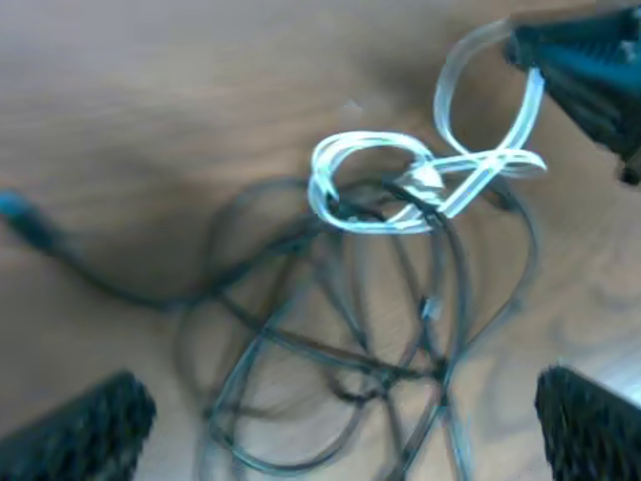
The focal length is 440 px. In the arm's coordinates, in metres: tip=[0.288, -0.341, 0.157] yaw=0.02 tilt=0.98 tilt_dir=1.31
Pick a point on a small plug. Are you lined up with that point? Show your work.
Small plug: pixel (8, 205)
Where the gripper would land if it went straight down: (223, 428)
Offset right in the image: about -0.128 m
Offset up in the image: about 0.105 m
Image right, in the arm's axes = (cos(yaw), sin(yaw)) = (cos(0.02), sin(0.02)) = (1.000, 0.020)
Image up, in the arm's axes = (-sin(yaw), cos(yaw)) = (-0.020, 1.000)
Move = offset right * image right + offset up * image up = -0.128 * (1.000, 0.020) + 0.105 * (-0.020, 1.000) = (-0.130, 0.102) m
Goal = tip + move = (0.288, -0.341) + (-0.130, 0.102) = (0.158, -0.239) m
Distance to move = sqrt((-0.130)^2 + 0.102^2) = 0.165 m
Lined up (within 0.02 m)? 0.165 >= 0.02, so no
